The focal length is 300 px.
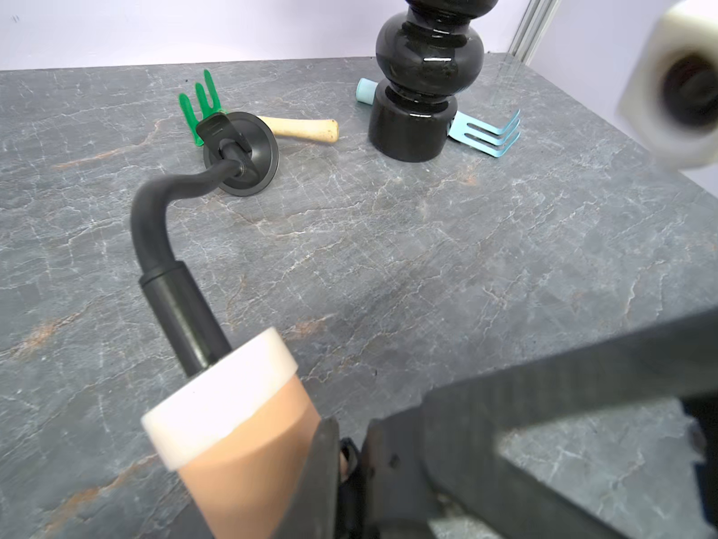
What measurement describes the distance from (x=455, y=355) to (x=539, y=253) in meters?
0.141

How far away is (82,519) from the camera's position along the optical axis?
0.139m

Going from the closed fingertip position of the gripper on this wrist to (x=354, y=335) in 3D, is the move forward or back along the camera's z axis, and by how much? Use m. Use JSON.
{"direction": "forward", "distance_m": 0.119}

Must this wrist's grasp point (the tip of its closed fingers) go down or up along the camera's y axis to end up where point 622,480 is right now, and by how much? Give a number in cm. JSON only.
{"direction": "down", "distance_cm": 6.8}

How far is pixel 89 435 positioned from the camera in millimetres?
157

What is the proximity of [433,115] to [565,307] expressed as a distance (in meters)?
0.205

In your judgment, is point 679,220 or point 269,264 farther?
point 679,220

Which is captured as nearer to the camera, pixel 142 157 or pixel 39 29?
pixel 142 157

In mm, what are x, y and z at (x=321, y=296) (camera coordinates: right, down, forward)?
(-29, 19, 228)

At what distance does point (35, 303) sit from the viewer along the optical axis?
19.1 cm

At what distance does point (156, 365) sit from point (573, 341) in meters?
0.295

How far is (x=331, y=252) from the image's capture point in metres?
0.253

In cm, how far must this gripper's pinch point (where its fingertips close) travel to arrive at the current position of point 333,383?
10.0

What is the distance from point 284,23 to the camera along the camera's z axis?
0.435 metres

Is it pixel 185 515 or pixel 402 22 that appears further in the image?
pixel 402 22

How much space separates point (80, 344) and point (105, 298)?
32 mm

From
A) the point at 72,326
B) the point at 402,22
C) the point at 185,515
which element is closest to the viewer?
the point at 185,515

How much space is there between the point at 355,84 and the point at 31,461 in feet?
1.557

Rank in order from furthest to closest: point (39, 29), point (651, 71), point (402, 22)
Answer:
1. point (39, 29)
2. point (402, 22)
3. point (651, 71)

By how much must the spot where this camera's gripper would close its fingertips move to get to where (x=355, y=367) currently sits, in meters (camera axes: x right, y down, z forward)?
(0.002, 0.011, 0.105)

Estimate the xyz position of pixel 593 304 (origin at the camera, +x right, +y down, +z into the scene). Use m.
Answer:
(0.196, 0.027, 0.264)

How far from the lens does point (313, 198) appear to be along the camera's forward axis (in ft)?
0.939

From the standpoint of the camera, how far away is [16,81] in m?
0.324

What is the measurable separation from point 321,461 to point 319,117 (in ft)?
1.216

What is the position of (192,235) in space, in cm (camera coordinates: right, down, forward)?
(-13.7, -2.7, 24.1)

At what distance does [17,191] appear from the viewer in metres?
0.240

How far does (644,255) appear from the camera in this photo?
1.021ft
